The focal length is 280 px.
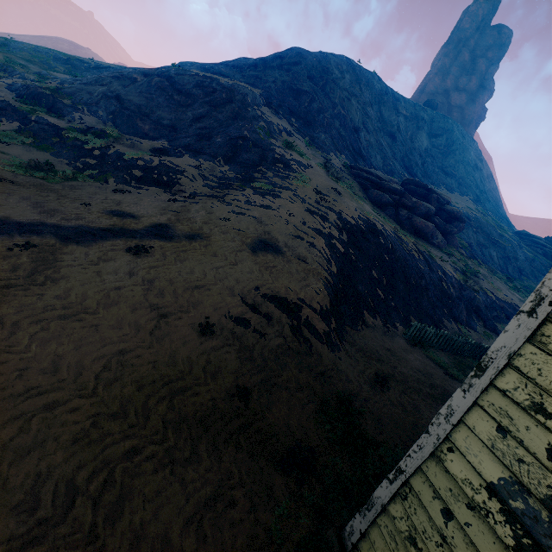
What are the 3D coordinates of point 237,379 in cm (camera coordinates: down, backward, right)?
(233, -625, -87)

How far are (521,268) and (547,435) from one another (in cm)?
5132

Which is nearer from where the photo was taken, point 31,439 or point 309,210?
point 31,439

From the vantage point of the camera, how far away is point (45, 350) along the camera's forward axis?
15.8 ft

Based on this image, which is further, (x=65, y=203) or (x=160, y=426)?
(x=65, y=203)

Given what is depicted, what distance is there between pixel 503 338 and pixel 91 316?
22.1 feet

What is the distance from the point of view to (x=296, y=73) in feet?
114

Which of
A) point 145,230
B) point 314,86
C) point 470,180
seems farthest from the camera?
point 470,180

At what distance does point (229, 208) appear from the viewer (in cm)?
1339

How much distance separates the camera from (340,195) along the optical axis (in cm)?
1898

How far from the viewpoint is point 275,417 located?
5.79 metres

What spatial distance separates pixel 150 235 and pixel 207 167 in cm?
1014

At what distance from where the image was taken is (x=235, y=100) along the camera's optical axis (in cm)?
2425

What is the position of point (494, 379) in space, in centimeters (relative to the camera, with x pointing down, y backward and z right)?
(85, -228, 181)

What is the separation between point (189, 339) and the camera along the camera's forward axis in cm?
647

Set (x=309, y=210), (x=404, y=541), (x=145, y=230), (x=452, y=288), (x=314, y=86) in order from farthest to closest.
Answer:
(x=314, y=86), (x=452, y=288), (x=309, y=210), (x=145, y=230), (x=404, y=541)

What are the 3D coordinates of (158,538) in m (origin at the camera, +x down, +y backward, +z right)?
(3.19, -3.35, -1.43)

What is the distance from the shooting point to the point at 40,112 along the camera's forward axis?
1894cm

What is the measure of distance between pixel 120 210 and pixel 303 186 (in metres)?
10.7

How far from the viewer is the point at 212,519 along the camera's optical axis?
3.75 meters

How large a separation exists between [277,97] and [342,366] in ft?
110

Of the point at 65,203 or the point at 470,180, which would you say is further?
the point at 470,180

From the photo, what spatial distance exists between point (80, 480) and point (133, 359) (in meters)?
2.13
